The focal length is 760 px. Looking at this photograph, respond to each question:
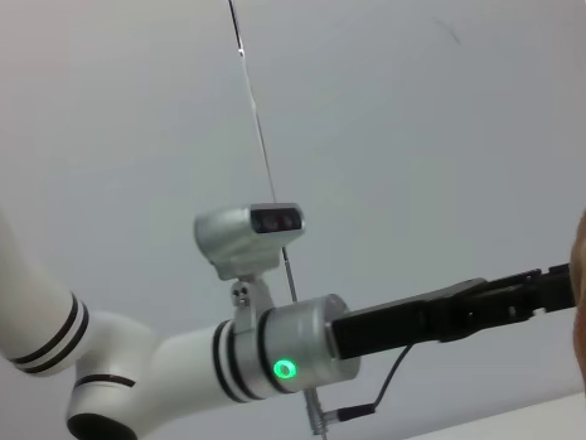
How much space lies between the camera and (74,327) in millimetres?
547

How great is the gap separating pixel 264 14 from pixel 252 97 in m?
0.092

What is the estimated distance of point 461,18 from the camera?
2.804 ft

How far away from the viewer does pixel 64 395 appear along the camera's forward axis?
2.691ft

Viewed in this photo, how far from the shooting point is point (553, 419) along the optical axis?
812mm

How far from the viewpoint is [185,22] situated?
833 millimetres

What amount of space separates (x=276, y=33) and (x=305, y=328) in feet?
1.386

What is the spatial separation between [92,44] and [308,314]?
0.448 m

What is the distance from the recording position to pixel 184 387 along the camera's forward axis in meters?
0.553

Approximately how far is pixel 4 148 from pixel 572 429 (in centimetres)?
65.2

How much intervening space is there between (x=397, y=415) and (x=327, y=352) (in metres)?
0.379

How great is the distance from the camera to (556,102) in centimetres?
86.4

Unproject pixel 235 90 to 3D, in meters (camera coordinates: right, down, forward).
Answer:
(-0.063, -0.142, 0.837)

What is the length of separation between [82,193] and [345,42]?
330 mm

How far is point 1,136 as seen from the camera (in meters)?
0.817

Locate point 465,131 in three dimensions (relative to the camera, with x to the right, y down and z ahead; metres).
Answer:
(0.195, -0.100, 0.857)

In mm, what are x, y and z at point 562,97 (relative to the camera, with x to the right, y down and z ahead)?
(307, -140, 864)

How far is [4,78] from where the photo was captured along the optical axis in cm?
81.8
